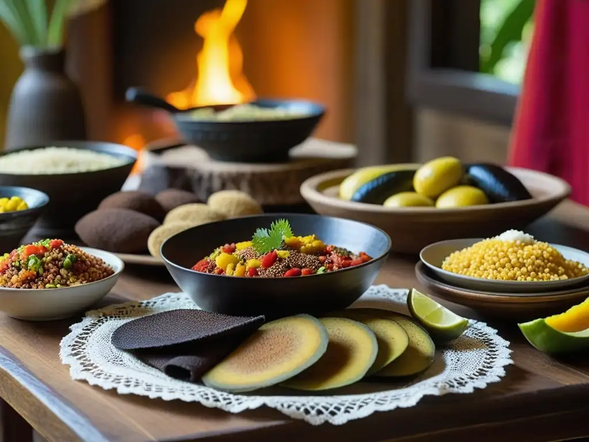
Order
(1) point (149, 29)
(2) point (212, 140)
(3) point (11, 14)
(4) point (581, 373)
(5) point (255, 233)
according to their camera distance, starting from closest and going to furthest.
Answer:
(4) point (581, 373), (5) point (255, 233), (2) point (212, 140), (3) point (11, 14), (1) point (149, 29)

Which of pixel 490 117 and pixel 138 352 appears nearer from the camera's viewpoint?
pixel 138 352

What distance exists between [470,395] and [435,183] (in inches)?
23.8

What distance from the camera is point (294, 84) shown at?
390 centimetres

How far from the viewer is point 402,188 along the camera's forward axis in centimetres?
146

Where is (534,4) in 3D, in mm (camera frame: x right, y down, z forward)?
(814, -734, 2926)

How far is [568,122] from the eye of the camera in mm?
2332

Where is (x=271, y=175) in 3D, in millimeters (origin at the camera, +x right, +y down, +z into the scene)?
(-47, -94, 1783)

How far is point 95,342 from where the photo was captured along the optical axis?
995mm

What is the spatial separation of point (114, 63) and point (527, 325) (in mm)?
2907

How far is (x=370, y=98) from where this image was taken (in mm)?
3598

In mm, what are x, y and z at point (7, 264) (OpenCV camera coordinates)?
(-367, 56, 1104)

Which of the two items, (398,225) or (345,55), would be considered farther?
(345,55)

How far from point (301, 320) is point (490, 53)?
2414mm

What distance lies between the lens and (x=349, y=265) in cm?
105

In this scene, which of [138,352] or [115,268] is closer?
[138,352]

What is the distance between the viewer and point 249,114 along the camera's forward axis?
6.24ft

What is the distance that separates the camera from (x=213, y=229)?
122 centimetres

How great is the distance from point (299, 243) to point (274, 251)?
61mm

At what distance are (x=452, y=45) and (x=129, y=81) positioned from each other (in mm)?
1333

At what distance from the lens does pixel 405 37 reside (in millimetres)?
3443

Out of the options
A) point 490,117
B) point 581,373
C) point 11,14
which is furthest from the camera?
point 490,117

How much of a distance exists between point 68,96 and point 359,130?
185 centimetres
